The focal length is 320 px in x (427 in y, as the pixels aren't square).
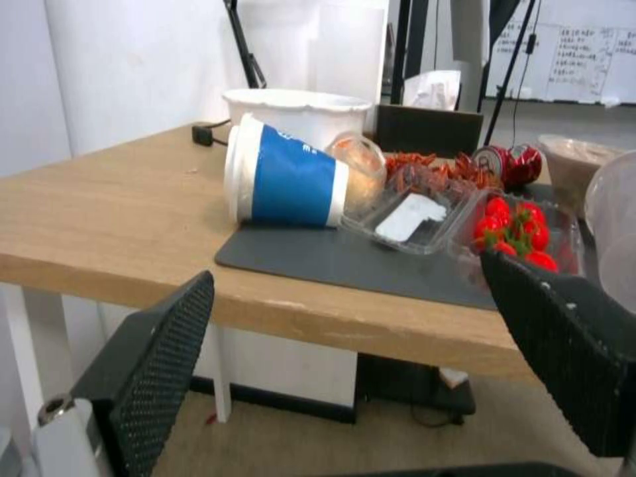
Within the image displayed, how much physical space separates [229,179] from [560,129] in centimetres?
308.0

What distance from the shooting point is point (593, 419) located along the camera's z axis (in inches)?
2.88

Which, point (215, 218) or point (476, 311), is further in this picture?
point (215, 218)

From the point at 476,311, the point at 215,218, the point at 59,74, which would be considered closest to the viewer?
the point at 476,311

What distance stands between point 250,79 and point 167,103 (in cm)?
31.7

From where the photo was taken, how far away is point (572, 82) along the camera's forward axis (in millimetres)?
2196

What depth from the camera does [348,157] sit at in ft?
1.20

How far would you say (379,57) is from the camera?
0.72 metres

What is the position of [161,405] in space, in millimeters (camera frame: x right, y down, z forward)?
(-41, 31, 83)

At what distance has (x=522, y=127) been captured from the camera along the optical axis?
8.496 feet

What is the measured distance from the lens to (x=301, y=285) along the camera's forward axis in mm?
251

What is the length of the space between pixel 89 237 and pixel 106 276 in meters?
0.07

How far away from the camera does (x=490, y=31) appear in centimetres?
116.4

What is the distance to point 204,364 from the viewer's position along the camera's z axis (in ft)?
3.61

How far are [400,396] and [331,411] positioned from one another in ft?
0.77

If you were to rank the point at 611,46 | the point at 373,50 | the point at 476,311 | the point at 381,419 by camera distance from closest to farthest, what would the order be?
the point at 476,311 < the point at 373,50 < the point at 381,419 < the point at 611,46

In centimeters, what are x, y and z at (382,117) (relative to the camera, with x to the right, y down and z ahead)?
(13.6, -20.2, 68.2)

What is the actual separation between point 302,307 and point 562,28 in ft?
8.88

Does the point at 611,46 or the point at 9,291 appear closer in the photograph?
the point at 9,291

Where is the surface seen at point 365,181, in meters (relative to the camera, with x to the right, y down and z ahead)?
(0.053, -0.053, 0.364)

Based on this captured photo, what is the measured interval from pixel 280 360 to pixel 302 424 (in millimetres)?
179

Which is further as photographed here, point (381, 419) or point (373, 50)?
point (381, 419)

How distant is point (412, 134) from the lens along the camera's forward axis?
0.69 metres
